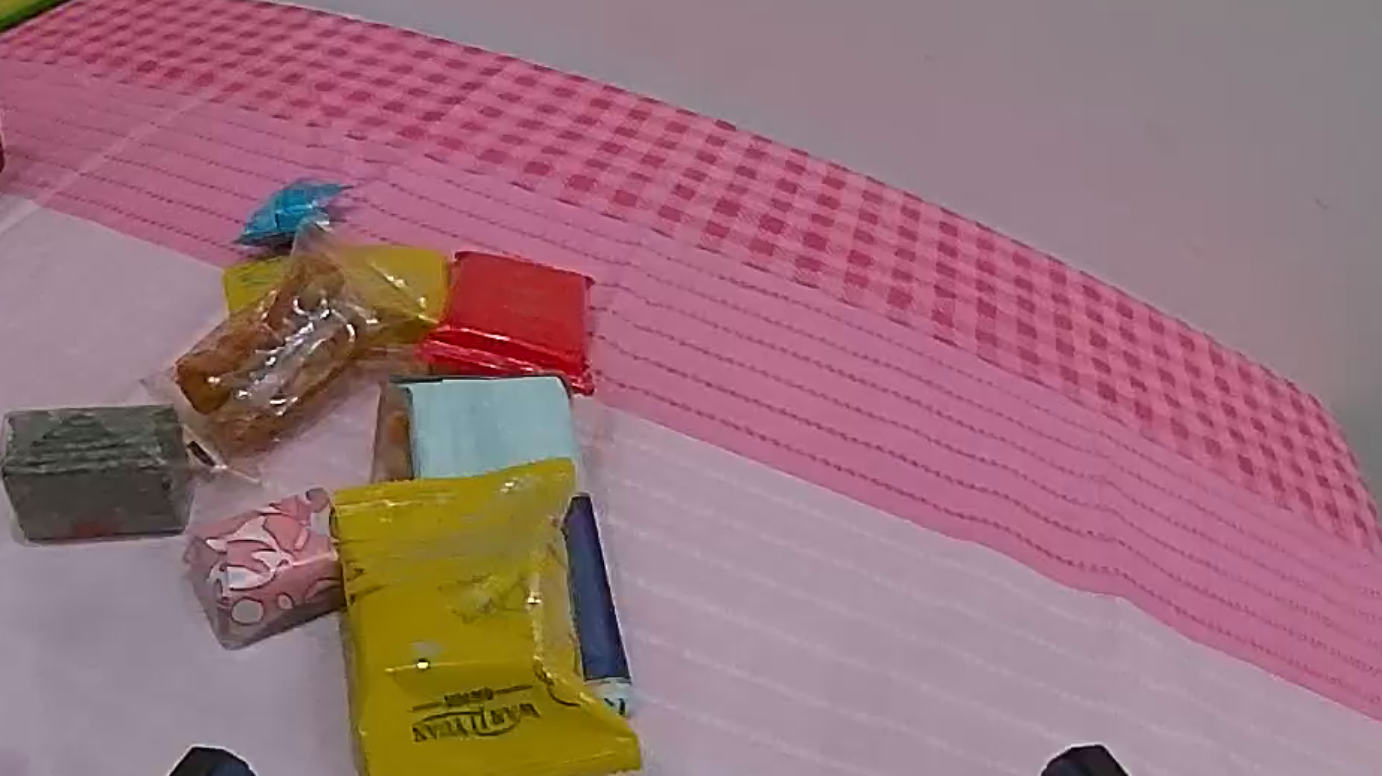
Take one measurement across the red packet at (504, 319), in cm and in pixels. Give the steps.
True size ≈ 5.5 cm
Opposite edges: (445, 311), (590, 331)
Size in the image = √((590 - 445)² + (331 - 311)²) = 146 px
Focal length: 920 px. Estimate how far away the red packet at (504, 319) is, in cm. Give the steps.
Distance = focal length × true size / size in the image = 920 × 5.5 / 146 = 34.7 cm
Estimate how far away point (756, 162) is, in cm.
53.1
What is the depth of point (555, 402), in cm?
29.8
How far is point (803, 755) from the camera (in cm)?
27.2
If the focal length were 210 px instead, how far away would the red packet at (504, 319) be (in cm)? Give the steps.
Distance = focal length × true size / size in the image = 210 × 5.5 / 146 = 7.9 cm
